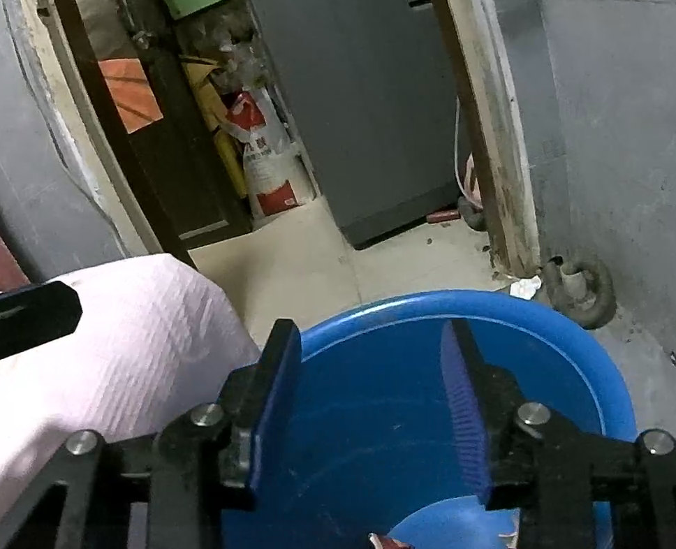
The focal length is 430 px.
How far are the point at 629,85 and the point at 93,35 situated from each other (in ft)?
5.28

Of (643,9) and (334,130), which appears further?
(334,130)

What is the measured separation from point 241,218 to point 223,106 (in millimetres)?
438

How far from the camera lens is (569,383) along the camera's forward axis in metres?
0.23

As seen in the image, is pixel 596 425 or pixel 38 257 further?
pixel 38 257

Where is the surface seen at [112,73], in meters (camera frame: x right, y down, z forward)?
(-0.829, -0.690, 1.263)

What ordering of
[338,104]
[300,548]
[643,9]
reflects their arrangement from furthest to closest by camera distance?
[338,104]
[643,9]
[300,548]

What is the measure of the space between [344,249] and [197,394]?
1018 millimetres

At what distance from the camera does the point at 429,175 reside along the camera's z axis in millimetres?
1129

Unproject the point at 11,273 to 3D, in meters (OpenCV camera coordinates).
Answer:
(-0.600, 0.018, 0.620)

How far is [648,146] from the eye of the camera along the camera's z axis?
0.47m

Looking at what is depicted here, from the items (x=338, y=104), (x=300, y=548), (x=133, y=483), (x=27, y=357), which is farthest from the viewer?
(x=338, y=104)

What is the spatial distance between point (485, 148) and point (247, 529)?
75.1 cm

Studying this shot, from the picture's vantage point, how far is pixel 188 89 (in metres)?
1.37

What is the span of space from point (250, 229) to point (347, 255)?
547 millimetres

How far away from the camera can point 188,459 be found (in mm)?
69

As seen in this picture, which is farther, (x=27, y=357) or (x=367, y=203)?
(x=367, y=203)

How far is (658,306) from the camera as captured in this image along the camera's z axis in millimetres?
580

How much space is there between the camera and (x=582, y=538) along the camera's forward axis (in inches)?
1.91

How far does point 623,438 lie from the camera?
6.35 inches

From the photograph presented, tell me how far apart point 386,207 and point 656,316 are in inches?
30.12

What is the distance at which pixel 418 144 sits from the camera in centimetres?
107.7

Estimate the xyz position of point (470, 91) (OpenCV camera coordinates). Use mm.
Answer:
(244, -337, 716)
